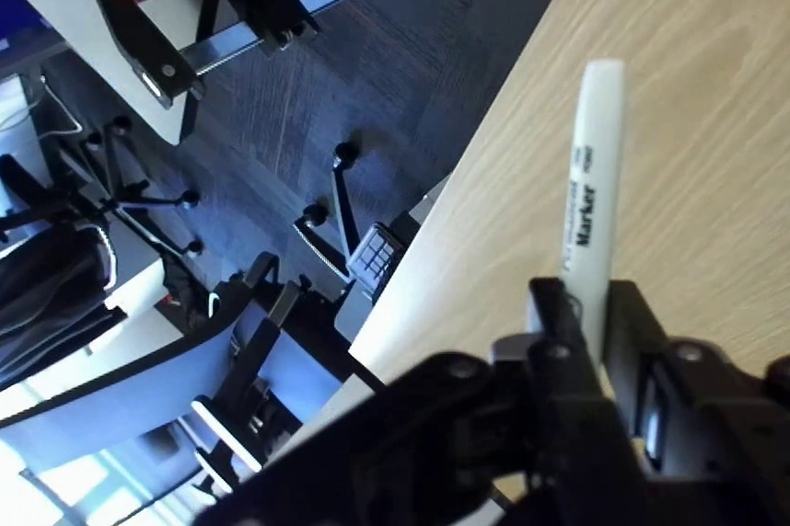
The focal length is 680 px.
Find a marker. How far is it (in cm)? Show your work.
Pixel: (596, 158)
Endpoints: (566, 207), (616, 211)
Size in the image = √((616 - 566)² + (211 - 207)²) = 50 px
Actual size ≈ 1.2 cm
Distance from the camera = focal length × actual size / size in the image = 680 × 1.2 / 50 = 16.3 cm
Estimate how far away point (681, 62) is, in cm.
36.2
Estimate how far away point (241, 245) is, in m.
2.851
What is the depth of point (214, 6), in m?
0.444
